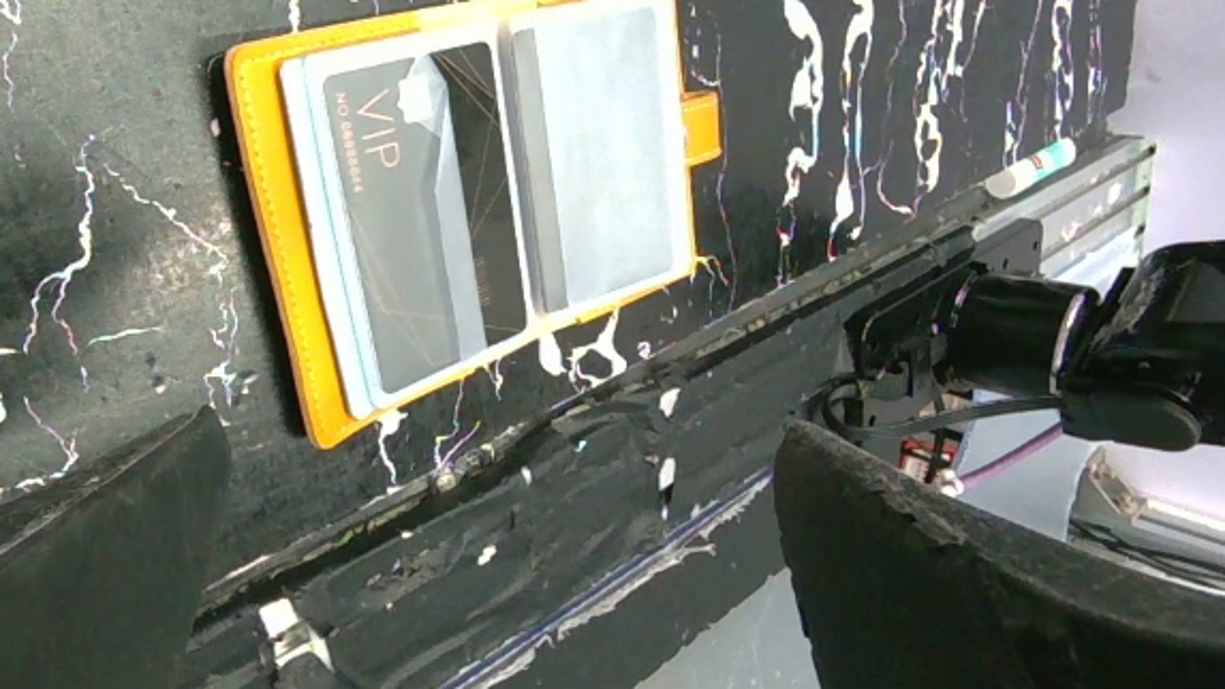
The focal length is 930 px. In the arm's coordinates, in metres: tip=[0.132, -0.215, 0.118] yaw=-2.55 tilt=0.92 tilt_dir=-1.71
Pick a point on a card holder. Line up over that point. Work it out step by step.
Card holder: pixel (475, 135)
Going straight down, the gripper lands at: (212, 314)
Gap right in the image ≈ 0.073 m
Gap up in the image ≈ 0.042 m
Image right, in the arm's axes = (cos(yaw), sin(yaw)) = (cos(-2.55), sin(-2.55)) = (-0.830, -0.558)
Image up, in the arm's axes = (-sin(yaw), cos(yaw)) = (0.558, -0.830)
Move = gap right · image right + gap up · image up = 0.073 · (-0.830, -0.558) + 0.042 · (0.558, -0.830) = (-0.037, -0.076) m
Target = tip + move = (0.132, -0.215) + (-0.037, -0.076) = (0.095, -0.291) m
Distance to move = √((-0.037)² + (-0.076)²) = 0.085 m
Already lined up (within 0.02 m)? 0.085 ≥ 0.02, so no
